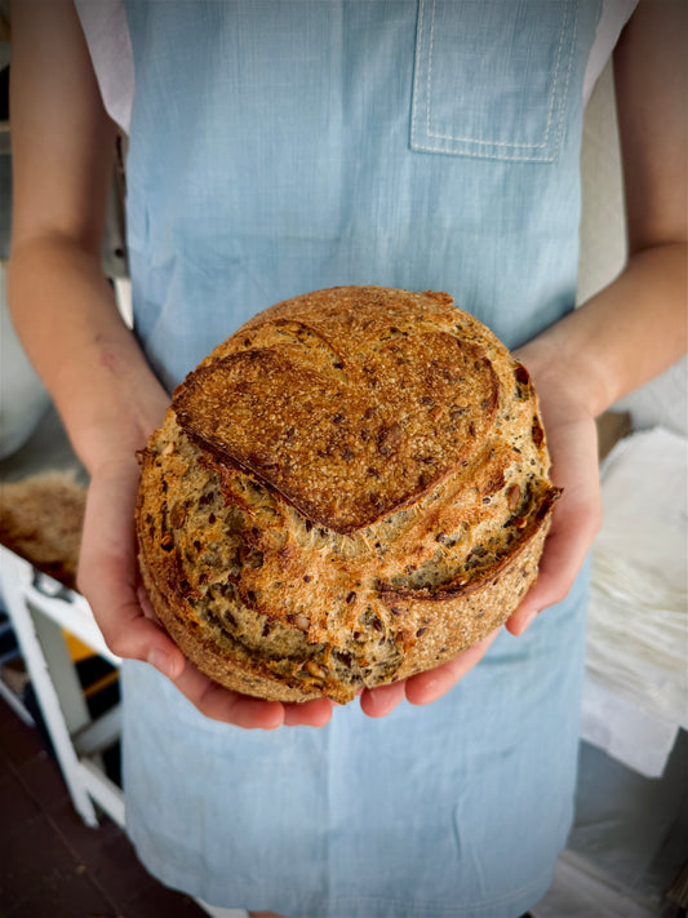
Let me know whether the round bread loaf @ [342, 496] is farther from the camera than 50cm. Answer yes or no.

No

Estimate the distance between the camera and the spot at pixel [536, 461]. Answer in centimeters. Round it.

Around 40cm

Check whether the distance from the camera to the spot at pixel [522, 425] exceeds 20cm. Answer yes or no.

Yes

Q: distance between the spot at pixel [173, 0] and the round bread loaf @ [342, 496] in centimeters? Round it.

Around 29cm

